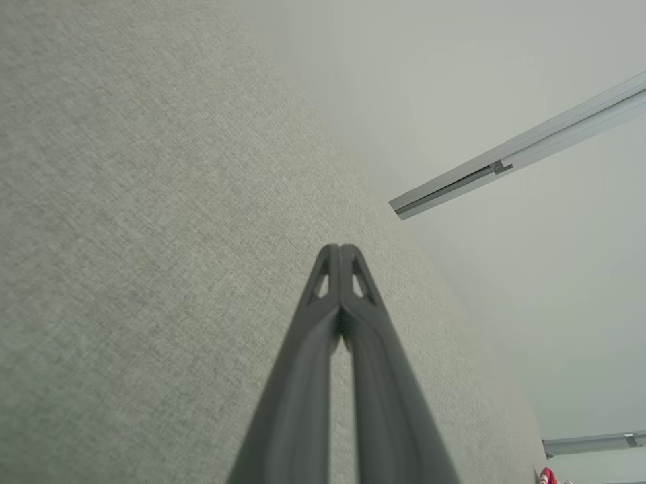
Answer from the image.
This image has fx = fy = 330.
viewer distance to the point at column 3, row 90 ... 13.7 centimeters.
camera distance difference the point at column 492, row 99 vs the point at column 36, row 312 ... 44.2 centimeters.
lens-to-point at column 54, row 360 distance ... 12.0 centimeters.
the point at column 132, row 429 camera distance ... 12.9 centimeters.
